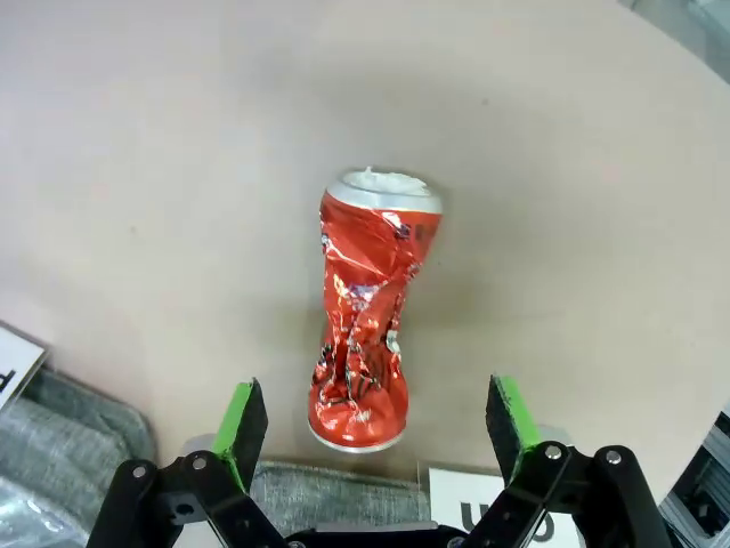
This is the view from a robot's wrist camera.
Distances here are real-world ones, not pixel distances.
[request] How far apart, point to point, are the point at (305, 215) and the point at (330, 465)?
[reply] ~16.2 cm
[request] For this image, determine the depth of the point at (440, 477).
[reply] ~24.6 cm
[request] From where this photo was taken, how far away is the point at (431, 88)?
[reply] ~19.1 cm
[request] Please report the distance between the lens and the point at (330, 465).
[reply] ~25.6 cm
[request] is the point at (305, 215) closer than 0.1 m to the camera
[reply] No
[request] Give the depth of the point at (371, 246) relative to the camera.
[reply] ~16.5 cm
